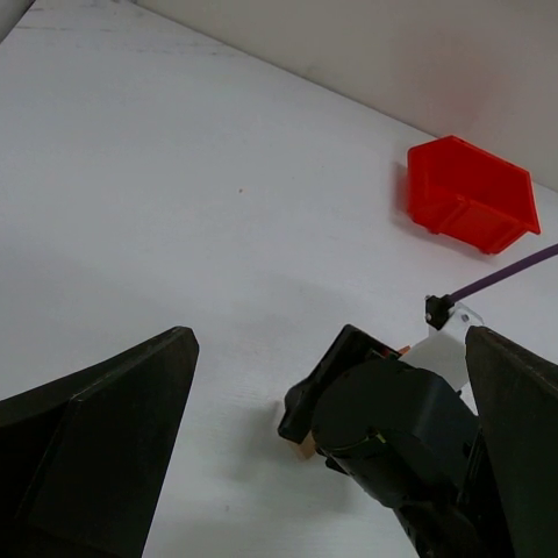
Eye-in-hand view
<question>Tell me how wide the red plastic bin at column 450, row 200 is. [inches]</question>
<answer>About 5 inches.</answer>
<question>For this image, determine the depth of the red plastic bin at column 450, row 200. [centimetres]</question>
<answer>About 58 centimetres.</answer>
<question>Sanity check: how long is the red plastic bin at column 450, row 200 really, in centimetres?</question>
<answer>About 20 centimetres.</answer>
